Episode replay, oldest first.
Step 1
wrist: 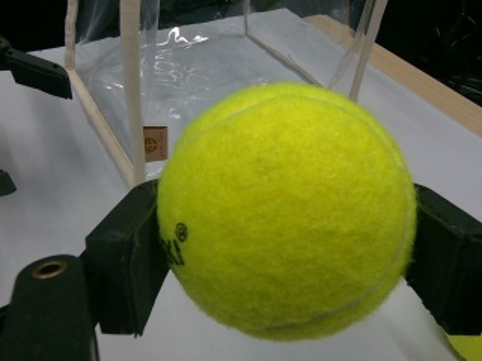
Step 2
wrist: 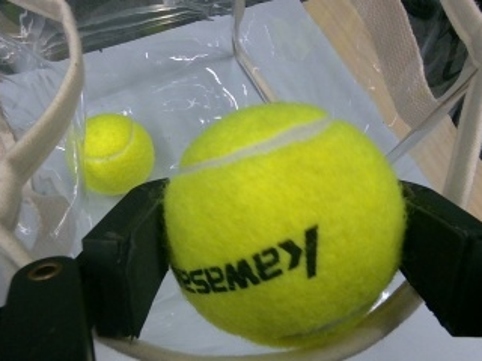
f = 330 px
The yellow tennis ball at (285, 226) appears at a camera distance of 6.4 centimetres.
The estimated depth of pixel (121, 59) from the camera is 34.5 centimetres.
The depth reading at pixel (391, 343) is 27.5 centimetres.
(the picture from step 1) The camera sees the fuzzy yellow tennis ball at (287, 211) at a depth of 6.3 centimetres.
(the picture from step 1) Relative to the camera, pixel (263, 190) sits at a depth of 6.4 centimetres.
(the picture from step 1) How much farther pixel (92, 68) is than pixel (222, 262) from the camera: 31.1 centimetres.
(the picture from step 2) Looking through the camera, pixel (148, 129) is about 32.2 centimetres away.
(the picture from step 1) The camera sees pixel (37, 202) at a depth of 25.7 centimetres.
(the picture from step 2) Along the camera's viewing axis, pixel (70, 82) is 10.3 centimetres out.
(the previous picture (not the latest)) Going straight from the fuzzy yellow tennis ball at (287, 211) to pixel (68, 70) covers 39.1 centimetres.
